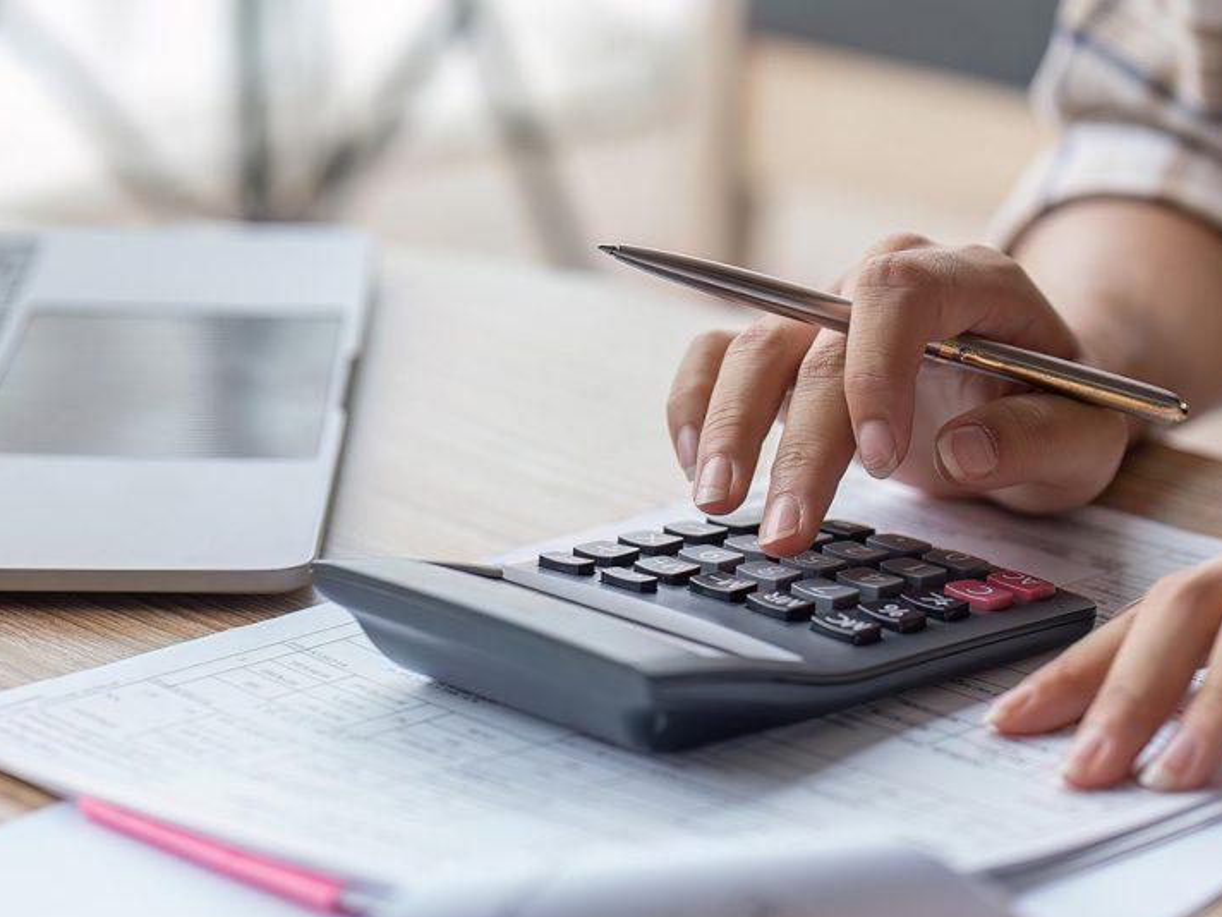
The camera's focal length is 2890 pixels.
The calculator near (702, 622) sits 72cm from the camera.
Point (308, 713) sits 71cm from the camera.
Point (143, 703) sits 72cm from the camera.
Point (1209, 629) sits 72cm from the camera.
Point (685, 679) sits 67cm from the camera.
